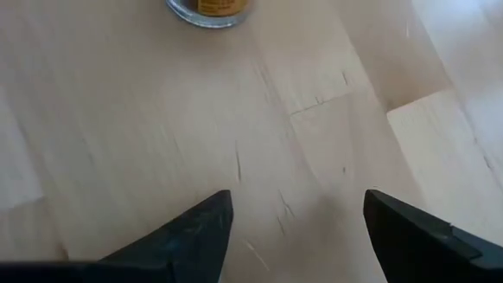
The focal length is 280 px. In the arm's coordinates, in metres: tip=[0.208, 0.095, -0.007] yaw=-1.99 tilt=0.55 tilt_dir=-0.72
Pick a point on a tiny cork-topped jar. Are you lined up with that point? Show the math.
Tiny cork-topped jar: pixel (208, 13)
Going straight down, the gripper lands at: (297, 203)
Error right in the image ≈ -0.041 m
Error up in the image ≈ 0.081 m
Image right, in the arm's axes = (cos(yaw), sin(yaw)) = (cos(-1.99), sin(-1.99)) = (-0.407, -0.913)
Image up, in the arm's axes = (-sin(yaw), cos(yaw)) = (0.913, -0.407)
Move = error right * image right + error up * image up = -0.041 * (-0.407, -0.913) + 0.081 * (0.913, -0.407) = (0.091, 0.004) m
Target = tip + move = (0.208, 0.095) + (0.091, 0.004) = (0.299, 0.099) m
Distance to move = sqrt(0.091^2 + 0.004^2) = 0.091 m
Lined up (within 0.02 m)? 0.091 >= 0.02, so no
